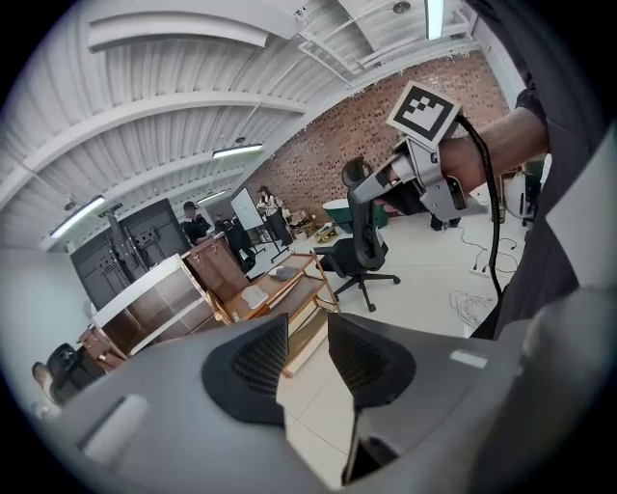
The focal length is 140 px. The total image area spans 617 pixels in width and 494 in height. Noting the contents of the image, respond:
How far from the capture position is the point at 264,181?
4.26 m

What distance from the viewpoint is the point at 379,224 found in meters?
2.39

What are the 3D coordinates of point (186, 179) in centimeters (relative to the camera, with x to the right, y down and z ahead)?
(-323.8, -174.4, 303.0)

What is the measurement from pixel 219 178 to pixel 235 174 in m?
0.62

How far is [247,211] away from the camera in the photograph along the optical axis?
3.16 m

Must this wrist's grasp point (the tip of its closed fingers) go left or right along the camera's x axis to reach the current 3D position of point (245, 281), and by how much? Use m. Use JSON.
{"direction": "left", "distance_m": 0.458}

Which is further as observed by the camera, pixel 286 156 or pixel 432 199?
pixel 286 156

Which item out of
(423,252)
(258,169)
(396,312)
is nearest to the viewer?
(396,312)

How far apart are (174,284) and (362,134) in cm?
335.8

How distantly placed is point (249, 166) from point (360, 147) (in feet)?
11.73

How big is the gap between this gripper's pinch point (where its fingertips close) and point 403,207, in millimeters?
220

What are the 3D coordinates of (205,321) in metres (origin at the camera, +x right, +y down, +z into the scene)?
(-0.873, 0.656, 1.013)

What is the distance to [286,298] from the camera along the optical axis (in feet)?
3.52

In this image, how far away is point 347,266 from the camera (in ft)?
3.62

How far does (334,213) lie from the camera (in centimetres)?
275.7

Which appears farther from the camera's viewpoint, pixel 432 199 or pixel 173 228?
pixel 173 228

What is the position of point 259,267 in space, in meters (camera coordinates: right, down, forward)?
(-1.074, 0.502, 3.135)

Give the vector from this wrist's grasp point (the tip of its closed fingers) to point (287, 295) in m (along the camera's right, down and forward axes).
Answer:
(-0.166, 0.342, 0.988)

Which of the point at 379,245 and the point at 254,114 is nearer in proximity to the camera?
the point at 379,245

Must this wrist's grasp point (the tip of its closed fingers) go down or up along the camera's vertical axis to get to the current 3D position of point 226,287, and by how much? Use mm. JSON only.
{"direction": "down", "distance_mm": 230}

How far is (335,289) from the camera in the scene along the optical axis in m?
1.62

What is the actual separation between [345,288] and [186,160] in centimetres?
364.6

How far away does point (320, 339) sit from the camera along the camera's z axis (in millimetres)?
1028

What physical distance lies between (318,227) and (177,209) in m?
4.80

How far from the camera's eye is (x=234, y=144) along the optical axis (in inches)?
110.82

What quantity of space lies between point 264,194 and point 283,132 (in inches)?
63.23

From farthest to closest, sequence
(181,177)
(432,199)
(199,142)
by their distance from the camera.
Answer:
(181,177) > (199,142) > (432,199)
